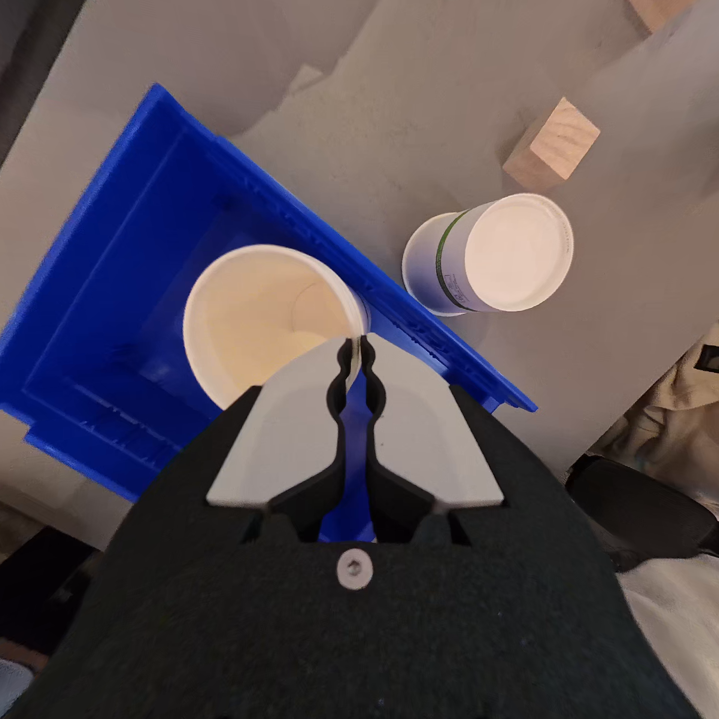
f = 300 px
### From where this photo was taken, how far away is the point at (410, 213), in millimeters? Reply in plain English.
Roughly 262 mm.

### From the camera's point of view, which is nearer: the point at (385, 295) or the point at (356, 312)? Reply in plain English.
I'd say the point at (356, 312).

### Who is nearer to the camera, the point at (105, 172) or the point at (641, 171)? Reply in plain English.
Pretty sure it's the point at (105, 172).

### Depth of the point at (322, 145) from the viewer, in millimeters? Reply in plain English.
Estimated at 246 mm.

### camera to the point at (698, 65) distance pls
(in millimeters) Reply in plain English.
I'd estimate 246 mm.

